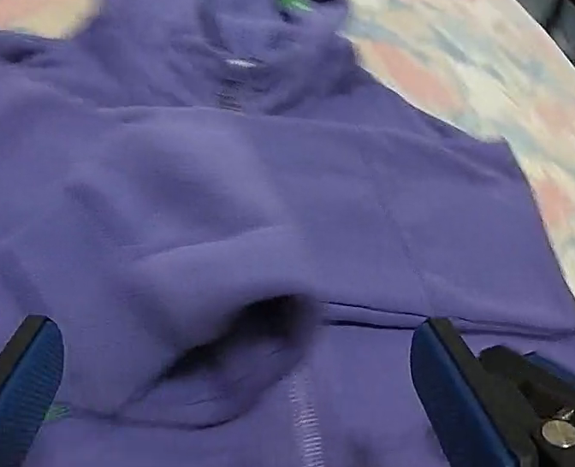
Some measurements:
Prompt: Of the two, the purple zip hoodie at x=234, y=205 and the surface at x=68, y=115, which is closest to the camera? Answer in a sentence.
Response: Checking the purple zip hoodie at x=234, y=205 against the surface at x=68, y=115, the one with less depth is the purple zip hoodie at x=234, y=205.

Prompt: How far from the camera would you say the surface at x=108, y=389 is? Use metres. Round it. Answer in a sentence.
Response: The distance from the camera to the surface at x=108, y=389 is 0.20 metres.

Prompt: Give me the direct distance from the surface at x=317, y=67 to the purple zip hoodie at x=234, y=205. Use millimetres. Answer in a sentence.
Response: From the surface at x=317, y=67 to the purple zip hoodie at x=234, y=205 it is 208 millimetres.

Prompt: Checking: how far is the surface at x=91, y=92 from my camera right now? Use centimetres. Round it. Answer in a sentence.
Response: Measured from the camera, the surface at x=91, y=92 is 31 centimetres away.

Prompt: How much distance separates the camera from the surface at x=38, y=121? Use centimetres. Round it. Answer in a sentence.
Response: In camera coordinates, the surface at x=38, y=121 has a depth of 26 centimetres.

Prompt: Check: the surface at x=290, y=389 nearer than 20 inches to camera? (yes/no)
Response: Yes.

